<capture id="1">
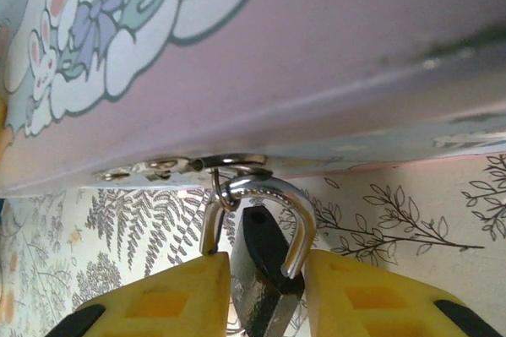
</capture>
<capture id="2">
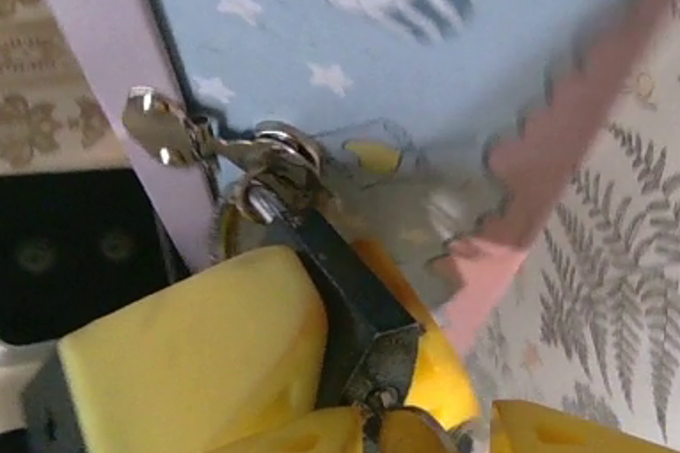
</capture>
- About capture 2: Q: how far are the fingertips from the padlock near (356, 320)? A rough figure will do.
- 2cm
